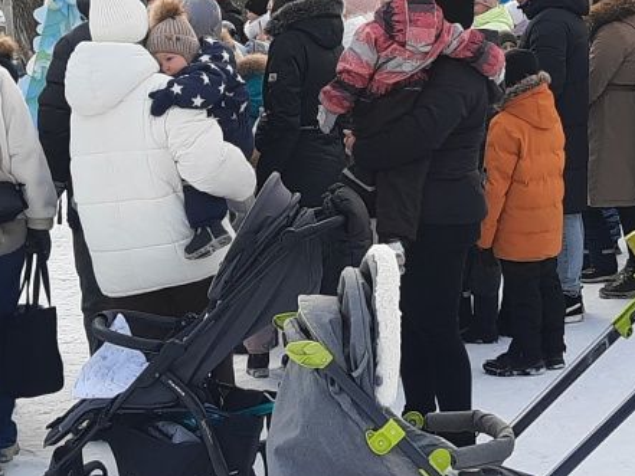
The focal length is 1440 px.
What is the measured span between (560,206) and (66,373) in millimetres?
2631

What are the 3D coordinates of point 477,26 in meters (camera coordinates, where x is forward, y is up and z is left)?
(7.20, 1.06, -0.80)

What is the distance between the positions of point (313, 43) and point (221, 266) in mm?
1826

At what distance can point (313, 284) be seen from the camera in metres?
4.63

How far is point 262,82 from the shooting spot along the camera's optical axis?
7037 mm

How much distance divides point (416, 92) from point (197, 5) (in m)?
2.58

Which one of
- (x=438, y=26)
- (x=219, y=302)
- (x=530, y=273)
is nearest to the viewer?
(x=219, y=302)

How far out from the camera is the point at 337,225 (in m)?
4.67

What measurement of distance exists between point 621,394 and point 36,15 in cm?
772

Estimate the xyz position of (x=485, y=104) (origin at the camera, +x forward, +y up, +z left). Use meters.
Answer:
(5.57, 0.52, -0.65)

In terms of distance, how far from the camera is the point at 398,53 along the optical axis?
5411 millimetres

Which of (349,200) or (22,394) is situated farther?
(22,394)

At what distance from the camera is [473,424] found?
4265 mm

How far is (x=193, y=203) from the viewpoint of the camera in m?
5.17

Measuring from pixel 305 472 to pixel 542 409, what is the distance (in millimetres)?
879

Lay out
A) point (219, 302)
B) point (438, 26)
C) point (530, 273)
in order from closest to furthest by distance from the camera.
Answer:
point (219, 302), point (438, 26), point (530, 273)

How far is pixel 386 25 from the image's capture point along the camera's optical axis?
5.43 meters

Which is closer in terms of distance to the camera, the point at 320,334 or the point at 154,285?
the point at 320,334

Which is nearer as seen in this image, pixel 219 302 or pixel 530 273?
pixel 219 302

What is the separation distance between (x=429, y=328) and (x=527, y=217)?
153 centimetres

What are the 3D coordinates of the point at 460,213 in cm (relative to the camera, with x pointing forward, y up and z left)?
(555, 9, -55)

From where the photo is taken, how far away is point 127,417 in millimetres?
4717

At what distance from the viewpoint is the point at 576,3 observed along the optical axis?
7.65 metres
